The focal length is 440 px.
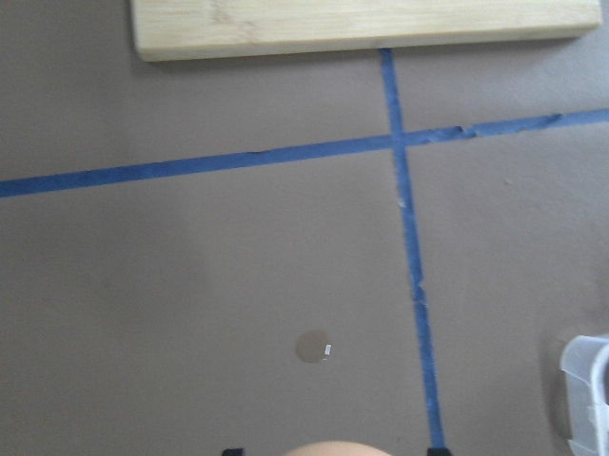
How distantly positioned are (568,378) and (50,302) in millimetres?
364

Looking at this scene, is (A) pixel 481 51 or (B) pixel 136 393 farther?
(A) pixel 481 51

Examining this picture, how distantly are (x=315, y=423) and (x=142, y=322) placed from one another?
0.435 feet

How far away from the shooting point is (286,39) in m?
0.291

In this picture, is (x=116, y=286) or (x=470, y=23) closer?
(x=116, y=286)

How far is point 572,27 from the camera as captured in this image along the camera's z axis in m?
0.332

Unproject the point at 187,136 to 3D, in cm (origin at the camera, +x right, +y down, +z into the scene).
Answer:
(-7.5, -6.1, 28.4)

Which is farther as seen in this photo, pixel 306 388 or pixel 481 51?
pixel 481 51

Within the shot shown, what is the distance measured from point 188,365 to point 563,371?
0.907 feet

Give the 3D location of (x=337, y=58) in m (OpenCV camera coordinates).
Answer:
(0.023, -0.121, 0.311)

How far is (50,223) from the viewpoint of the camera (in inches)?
10.43

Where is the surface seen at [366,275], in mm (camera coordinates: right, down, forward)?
(43, 31, 308)

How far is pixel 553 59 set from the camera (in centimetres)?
34.1

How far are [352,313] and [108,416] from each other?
16.8cm

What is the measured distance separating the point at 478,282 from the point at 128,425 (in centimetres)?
25.4

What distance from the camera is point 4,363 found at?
0.262 metres

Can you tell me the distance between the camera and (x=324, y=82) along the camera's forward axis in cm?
30.8

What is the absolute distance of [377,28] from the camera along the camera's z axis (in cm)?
30.4

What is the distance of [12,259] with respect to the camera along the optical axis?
0.856 ft

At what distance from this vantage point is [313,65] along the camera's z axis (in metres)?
0.306

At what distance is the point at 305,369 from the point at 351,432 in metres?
0.055
